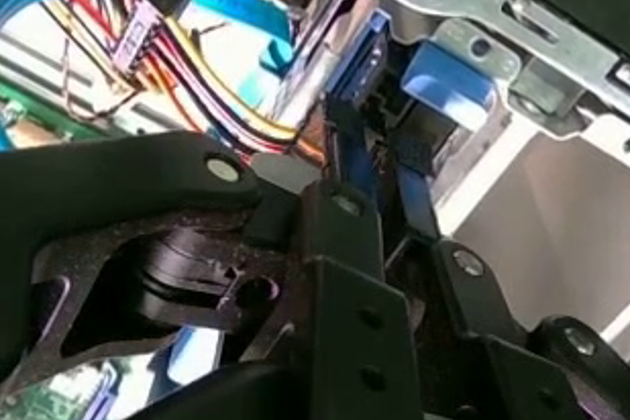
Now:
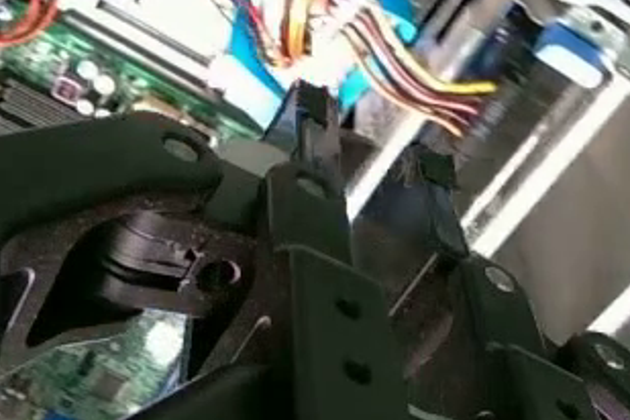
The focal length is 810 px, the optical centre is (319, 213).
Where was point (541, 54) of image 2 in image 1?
[409, 82]
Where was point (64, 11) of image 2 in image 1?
out of view
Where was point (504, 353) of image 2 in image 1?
on the gripper
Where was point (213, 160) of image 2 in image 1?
on the gripper
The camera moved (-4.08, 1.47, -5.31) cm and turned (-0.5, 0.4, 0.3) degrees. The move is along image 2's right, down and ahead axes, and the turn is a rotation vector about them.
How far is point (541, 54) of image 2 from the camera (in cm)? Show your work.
Match in image 1: (409, 82)
Lens distortion: small
Without the rotation = (409, 82) rotated by (0.5, -0.4, -0.3) degrees = (403, 74)
Disparity in x = 403 - 541 = -138 px
Pixels from centre = 403 - 319 = 84 px
Depth = (focal length · move right - pixels from centre · move ahead) / disparity = (810 · (-4.08) - 84 · (-5.31)) / (-138) = (-3304.8 - (-446.04)) / (-138) = -2858.76 / (-138) = 20.7 cm
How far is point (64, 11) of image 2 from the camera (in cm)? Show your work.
Match in image 1: out of view, so can't triangulate
Depth ≈ 35.7 cm
